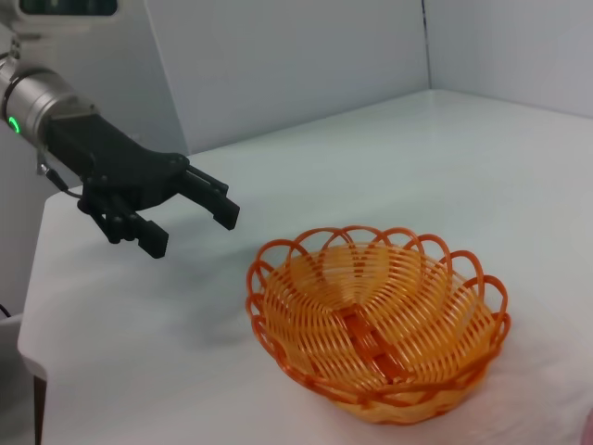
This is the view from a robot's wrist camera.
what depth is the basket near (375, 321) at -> That's 330 millimetres.
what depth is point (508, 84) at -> That's 719 millimetres.
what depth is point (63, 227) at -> That's 613 millimetres.
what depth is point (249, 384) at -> That's 316 millimetres.
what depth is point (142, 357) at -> That's 360 millimetres.
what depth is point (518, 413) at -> That's 260 millimetres.
